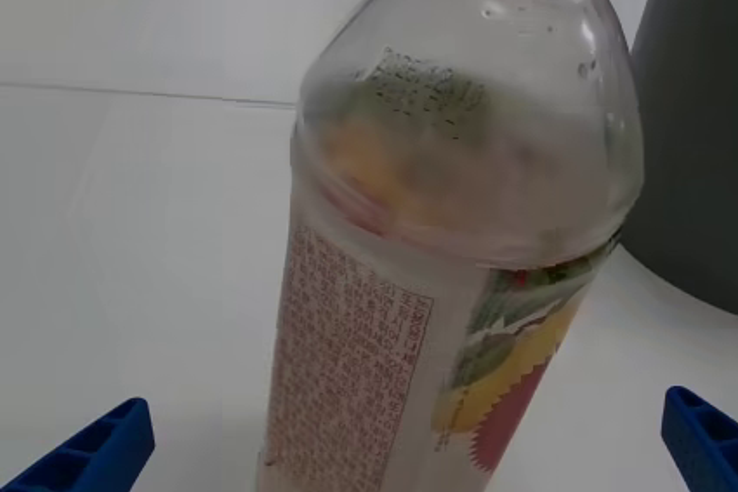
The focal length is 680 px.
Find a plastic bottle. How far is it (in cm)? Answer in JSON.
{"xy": [459, 172], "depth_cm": 10.7}
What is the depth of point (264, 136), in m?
0.370
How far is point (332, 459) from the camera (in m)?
0.160
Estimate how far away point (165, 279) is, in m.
0.283
